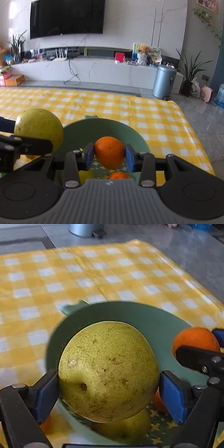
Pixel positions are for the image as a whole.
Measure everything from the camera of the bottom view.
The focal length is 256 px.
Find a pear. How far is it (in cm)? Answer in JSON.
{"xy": [109, 371], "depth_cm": 12.4}
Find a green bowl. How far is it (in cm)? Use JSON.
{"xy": [138, 313], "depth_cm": 33.9}
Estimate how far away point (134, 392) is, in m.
0.12
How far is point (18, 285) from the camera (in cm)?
44.9
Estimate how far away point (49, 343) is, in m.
0.26
